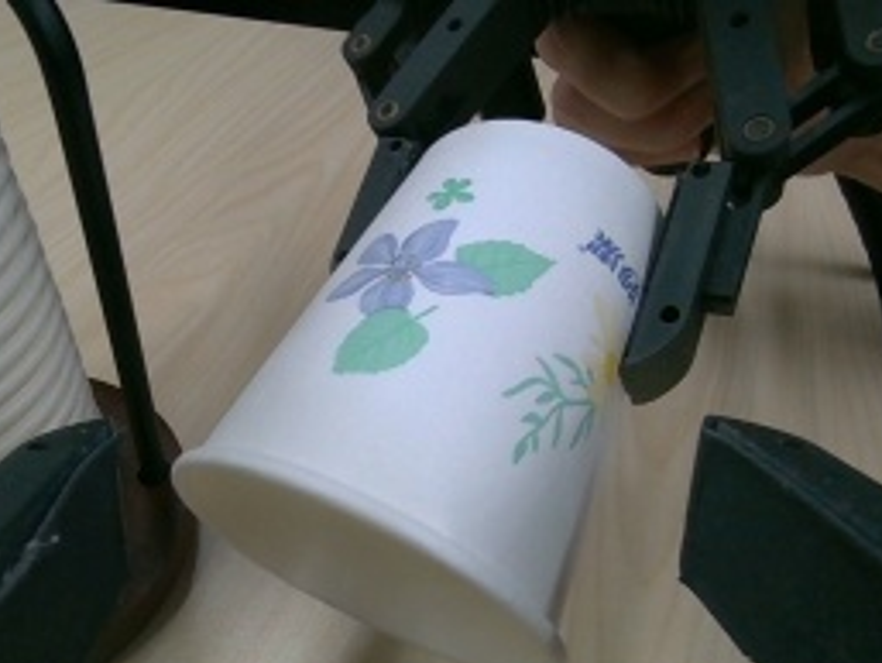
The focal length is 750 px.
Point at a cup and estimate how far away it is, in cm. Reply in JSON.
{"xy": [389, 472], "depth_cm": 9.0}
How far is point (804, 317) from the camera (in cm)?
27.2
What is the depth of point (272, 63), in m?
0.460
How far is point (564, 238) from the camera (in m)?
0.116
